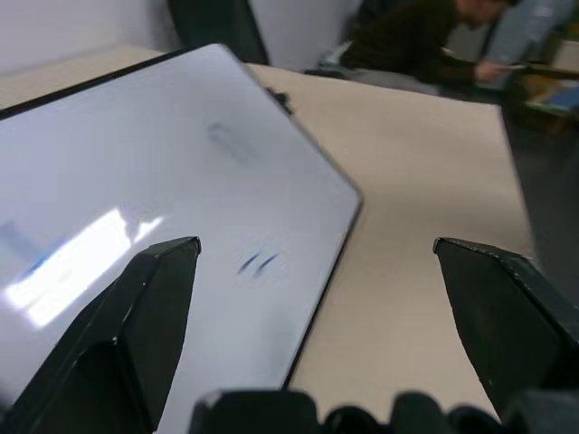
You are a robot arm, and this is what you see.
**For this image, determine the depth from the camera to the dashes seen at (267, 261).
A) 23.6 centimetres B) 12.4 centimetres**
A)

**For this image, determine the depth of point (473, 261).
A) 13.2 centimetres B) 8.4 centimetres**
B)

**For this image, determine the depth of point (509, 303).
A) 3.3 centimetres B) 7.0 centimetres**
B)

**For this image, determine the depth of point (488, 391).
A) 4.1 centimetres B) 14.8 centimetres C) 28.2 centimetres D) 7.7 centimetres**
D)

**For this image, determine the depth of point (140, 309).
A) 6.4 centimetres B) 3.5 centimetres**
A)

